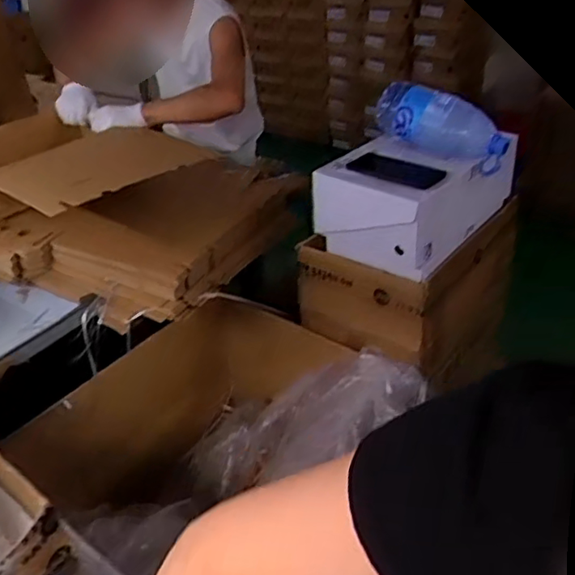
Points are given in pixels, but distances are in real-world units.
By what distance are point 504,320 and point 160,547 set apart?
2.838ft

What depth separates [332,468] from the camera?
1.119 feet

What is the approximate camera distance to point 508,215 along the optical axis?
3.888 ft

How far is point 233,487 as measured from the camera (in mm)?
1201

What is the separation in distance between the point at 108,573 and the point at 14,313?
595mm

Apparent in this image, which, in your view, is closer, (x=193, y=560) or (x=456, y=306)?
(x=193, y=560)

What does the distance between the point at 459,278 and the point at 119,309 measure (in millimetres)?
627

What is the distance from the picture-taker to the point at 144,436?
126.7 centimetres

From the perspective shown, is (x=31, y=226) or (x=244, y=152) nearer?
(x=31, y=226)

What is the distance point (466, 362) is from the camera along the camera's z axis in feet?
4.025

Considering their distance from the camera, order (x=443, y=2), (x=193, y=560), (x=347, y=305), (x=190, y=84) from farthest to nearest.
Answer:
(x=443, y=2), (x=190, y=84), (x=347, y=305), (x=193, y=560)

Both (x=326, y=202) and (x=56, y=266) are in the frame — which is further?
(x=56, y=266)

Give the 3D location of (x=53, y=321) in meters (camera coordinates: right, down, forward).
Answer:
(-0.424, 0.062, 1.071)

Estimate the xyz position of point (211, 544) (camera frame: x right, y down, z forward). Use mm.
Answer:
(-46, 156, 360)

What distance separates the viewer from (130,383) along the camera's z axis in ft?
4.586

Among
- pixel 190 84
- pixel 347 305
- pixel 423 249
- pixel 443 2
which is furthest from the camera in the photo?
pixel 443 2

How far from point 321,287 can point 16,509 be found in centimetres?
61.2

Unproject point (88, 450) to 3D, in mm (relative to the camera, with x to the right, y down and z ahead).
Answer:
(-393, 322, 1167)

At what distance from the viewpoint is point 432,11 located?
8.227 ft

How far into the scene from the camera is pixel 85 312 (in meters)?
1.043

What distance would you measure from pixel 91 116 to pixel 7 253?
403 mm

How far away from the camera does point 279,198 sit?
128.0cm

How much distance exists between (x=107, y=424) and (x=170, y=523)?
1.159 feet
